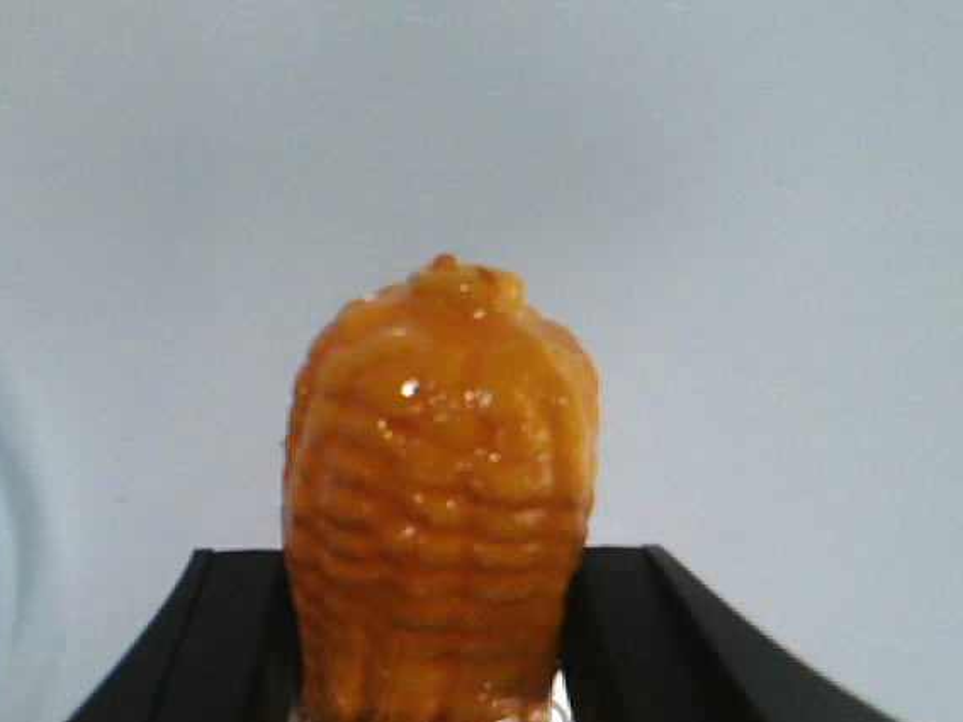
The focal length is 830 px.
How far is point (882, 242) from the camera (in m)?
0.227
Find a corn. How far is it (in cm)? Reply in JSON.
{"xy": [440, 471], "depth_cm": 9.5}
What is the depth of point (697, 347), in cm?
23.2
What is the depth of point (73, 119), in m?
0.230
